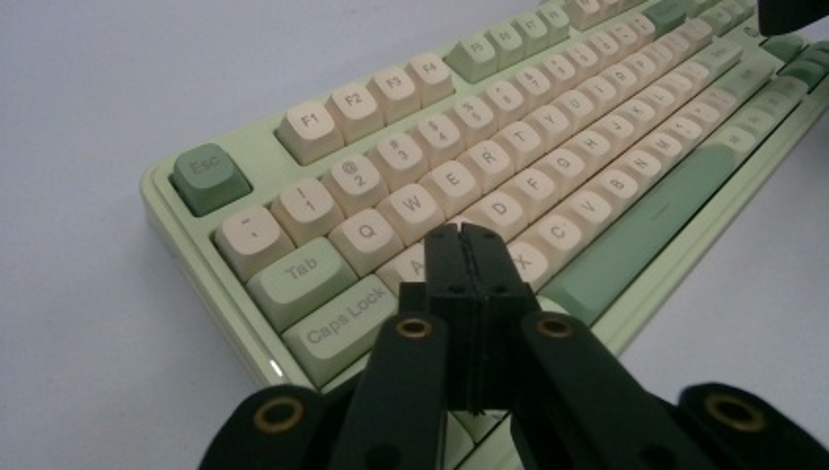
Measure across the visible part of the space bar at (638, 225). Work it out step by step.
Actual size ≈ 1.7 cm
Edges: (626, 213), (660, 247)
Size in the image = sqrt((660 - 626)^2 + (247 - 213)^2) = 48 px
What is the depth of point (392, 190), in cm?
14.9
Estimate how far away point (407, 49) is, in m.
0.244
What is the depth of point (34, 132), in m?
0.179
